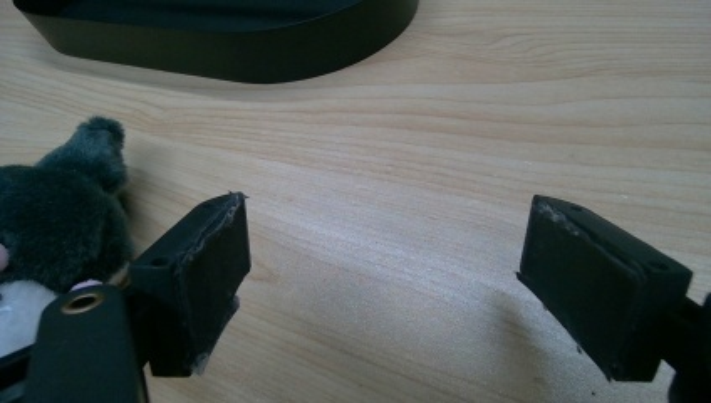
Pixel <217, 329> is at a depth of 3.1in.
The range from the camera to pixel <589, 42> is 6.9in.
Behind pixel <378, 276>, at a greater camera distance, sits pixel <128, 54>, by 3.8in.
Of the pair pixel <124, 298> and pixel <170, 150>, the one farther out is pixel <170, 150>.
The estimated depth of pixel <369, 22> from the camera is 7.1in.
